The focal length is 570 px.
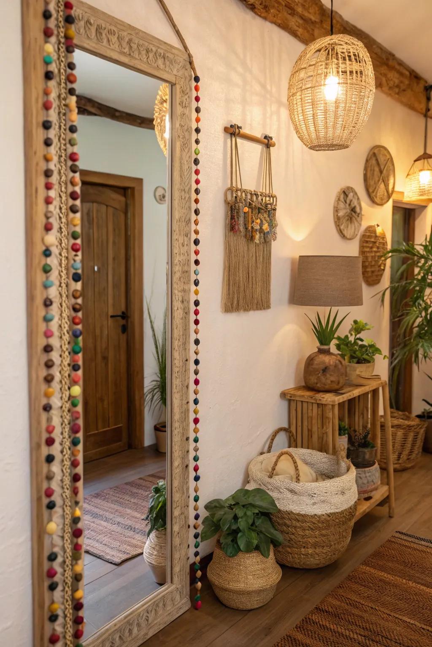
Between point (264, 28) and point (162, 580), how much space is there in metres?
2.45

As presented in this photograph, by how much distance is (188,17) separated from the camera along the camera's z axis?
2213mm

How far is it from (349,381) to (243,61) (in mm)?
1721

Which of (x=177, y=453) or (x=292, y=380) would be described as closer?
(x=177, y=453)

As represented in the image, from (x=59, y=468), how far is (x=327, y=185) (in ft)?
7.54

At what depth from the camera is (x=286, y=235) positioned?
2941 mm

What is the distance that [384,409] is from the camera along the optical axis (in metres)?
3.16

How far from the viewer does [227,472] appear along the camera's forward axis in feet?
8.44

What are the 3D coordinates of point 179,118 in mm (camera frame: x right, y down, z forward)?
(-132, -754, 2104)

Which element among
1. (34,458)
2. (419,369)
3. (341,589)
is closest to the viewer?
(34,458)

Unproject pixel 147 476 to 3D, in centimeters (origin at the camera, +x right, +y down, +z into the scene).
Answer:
(-25, 56, 208)

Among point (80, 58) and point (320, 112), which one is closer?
point (80, 58)

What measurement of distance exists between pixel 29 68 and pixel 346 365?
86.8 inches

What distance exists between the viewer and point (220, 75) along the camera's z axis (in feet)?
7.92

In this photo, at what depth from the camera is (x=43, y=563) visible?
1.65 meters

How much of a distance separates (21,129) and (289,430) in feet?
6.25

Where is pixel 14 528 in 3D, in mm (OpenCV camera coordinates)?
(-571, 580, 1620)

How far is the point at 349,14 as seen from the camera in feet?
10.5

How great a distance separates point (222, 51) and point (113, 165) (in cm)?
90

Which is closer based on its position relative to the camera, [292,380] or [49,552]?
[49,552]

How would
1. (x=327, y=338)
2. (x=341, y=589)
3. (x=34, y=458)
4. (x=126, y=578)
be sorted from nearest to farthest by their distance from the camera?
(x=34, y=458) → (x=126, y=578) → (x=341, y=589) → (x=327, y=338)

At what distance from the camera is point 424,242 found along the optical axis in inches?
183

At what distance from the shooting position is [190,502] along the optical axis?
7.75 ft
